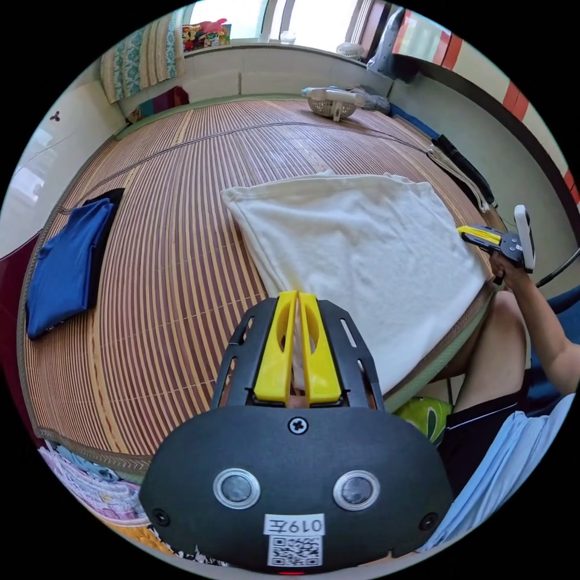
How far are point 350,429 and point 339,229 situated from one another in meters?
0.262

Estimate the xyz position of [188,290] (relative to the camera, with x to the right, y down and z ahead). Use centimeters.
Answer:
(-14.3, -0.6, 20.7)

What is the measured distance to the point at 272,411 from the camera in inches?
1.97

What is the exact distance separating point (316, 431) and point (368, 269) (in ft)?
0.807

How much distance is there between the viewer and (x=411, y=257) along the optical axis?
278 millimetres

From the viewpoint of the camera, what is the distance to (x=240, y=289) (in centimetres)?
21.7

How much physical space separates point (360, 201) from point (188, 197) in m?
0.333

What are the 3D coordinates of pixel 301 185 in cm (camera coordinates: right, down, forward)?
(1.5, -18.7, 25.3)

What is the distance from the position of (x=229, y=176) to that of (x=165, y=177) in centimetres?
18.4

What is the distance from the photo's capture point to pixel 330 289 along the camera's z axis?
225 mm

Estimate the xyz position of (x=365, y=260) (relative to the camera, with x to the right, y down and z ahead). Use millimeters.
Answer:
(114, -56, 252)

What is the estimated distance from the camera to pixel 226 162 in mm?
304

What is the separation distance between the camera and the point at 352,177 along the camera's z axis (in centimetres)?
28.1

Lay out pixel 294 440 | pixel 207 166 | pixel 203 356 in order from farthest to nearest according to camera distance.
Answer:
pixel 207 166 > pixel 203 356 > pixel 294 440

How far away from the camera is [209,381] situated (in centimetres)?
17.6

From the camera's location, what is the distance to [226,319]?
0.204 metres

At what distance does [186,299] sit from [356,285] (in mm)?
238

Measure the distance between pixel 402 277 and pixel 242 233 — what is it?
27.4 cm

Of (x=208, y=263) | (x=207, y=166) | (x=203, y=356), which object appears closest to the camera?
(x=203, y=356)

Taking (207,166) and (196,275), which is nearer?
(196,275)

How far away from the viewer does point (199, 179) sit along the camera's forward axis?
0.912ft

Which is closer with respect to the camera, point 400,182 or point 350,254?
point 350,254
